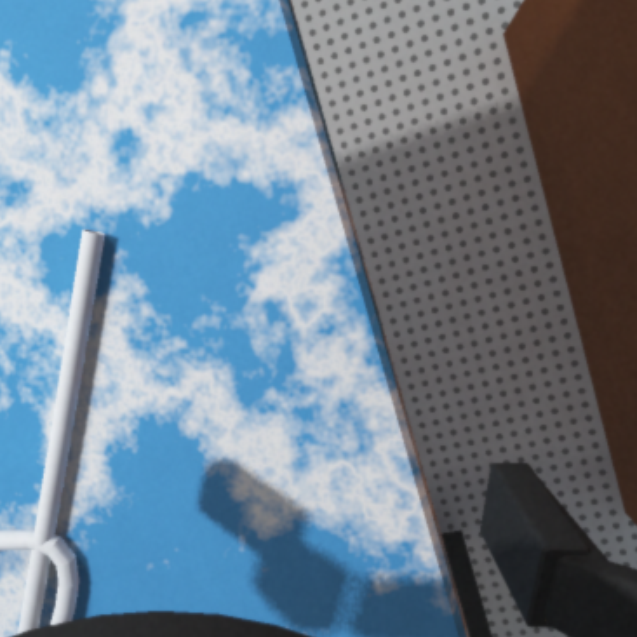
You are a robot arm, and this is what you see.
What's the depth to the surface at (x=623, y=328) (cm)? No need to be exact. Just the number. 80
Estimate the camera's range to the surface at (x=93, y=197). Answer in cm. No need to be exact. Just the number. 15
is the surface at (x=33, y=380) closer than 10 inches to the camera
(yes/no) Yes.
